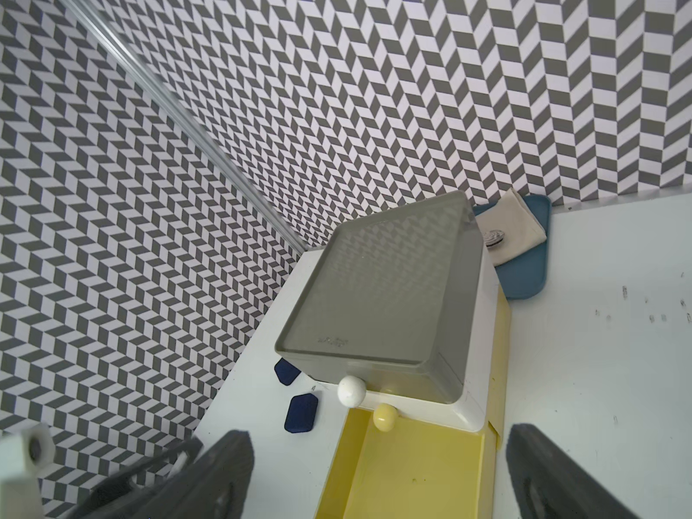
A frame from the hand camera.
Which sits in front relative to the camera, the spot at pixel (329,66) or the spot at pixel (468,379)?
the spot at pixel (468,379)
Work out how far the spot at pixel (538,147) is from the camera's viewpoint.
~18.1 inches
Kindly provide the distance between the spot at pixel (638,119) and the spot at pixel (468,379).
~16.4 inches
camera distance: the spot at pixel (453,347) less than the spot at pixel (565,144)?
yes
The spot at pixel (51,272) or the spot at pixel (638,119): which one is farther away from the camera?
the spot at pixel (51,272)
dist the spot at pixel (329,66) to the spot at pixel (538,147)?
~14.5 inches
